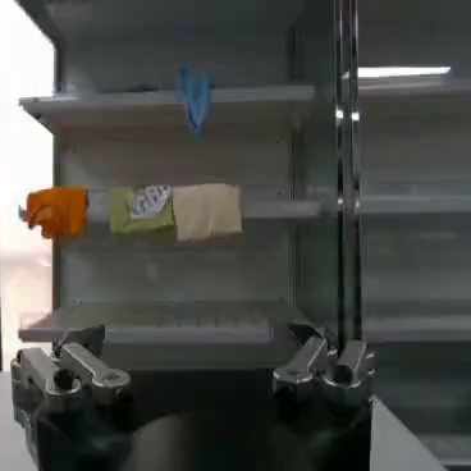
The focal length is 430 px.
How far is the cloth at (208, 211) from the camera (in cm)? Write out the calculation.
Real size ≈ 18.8 cm
Endpoints: (175, 213), (240, 210)
Size in pixels = sqrt((240 - 175)^2 + (213 - 210)^2) = 65 px
Depth = focal length * real size / size in pixels = 430 * 18.8 / 65 = 124.4 cm
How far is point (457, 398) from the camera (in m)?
1.443
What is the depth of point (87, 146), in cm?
164.7
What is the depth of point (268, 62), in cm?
160.6
